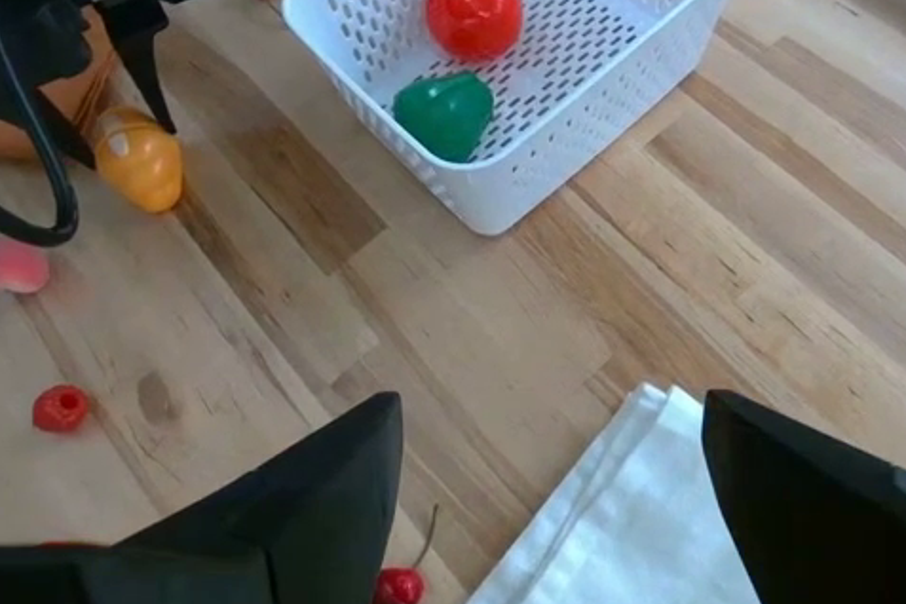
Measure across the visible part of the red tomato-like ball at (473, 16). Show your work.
Real size: about 5.4 cm
Endpoints: (426, 16), (523, 16)
Apparent size = 523 - 426 = 97 px
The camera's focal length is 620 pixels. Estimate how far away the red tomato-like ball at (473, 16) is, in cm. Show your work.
Distance = focal length * real size / apparent size = 620 * 5.4 / 97 = 34.5 cm
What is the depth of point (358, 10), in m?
0.330
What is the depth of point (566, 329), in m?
0.315
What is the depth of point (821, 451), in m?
0.079
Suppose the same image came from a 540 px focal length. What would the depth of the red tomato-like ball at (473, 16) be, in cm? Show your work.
Distance = focal length * real size / apparent size = 540 * 5.4 / 97 = 30.1 cm
